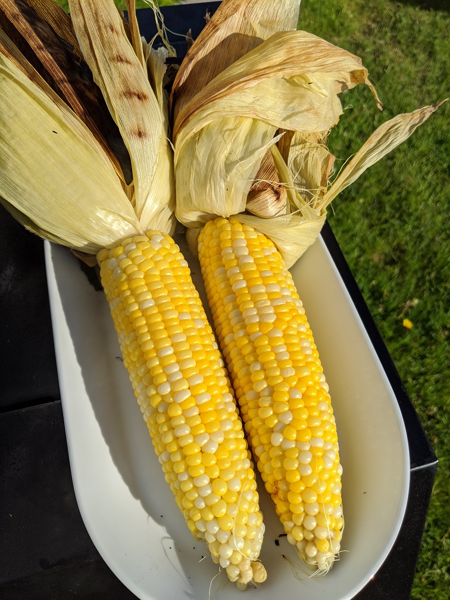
Measure the corn cob at column 186, row 397 to the grilled corn cob at column 277, row 384, straight line. Tell me briefly.

4.3 centimeters

Measure pixel column 42, row 411 to pixel column 186, row 468, straight line. Tell me briefly.

11.6 centimeters

Measure pixel column 110, row 482 to the papery husk at column 276, row 80, straight line. Tell me briefly.

22.2 centimeters

Give me the depth of the grilled corn cob at column 277, row 384. Tell me briefly.

Its depth is about 25.3 centimeters.

How far into the scene is the corn cob at column 186, row 397, counting from the camera? Tell me briefly.

About 25.0 centimeters.

The papery husk at column 276, row 80 is how far from the camera? Tell me briefly.

It's 27.3 centimeters away.

Need depth of pixel column 42, row 411 from the camera. Tell me briefly.

It's 31.6 centimeters away.

In this photo, does pixel column 186, row 468 lie less than 50 centimeters from the point the shot was taken from?

Yes

